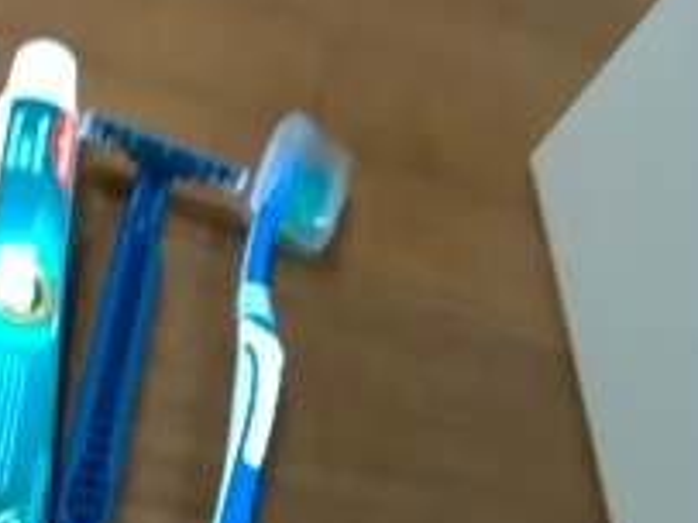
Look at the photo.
**Question:** How far off is the spot at (338, 307) from whoever took this picture? Use cm.
**Answer:** about 29.6 cm

**Question:** please estimate depth for the spot at (311, 29)
Use cm.
**Answer:** about 36.8 cm

**Question:** Does the spot at (600, 466) lie beyond 72 cm of the camera? (Y/N)
**Answer:** N

**Question:** Of the two, the spot at (276, 486) and the spot at (627, 294), which one is farther back?
**Answer:** the spot at (627, 294)

**Question:** Estimate depth: the spot at (87, 252). Use cm.
**Answer:** about 26.9 cm

**Question:** What's the depth of the spot at (338, 177) in this frame? Use cm.
**Answer:** about 31.5 cm

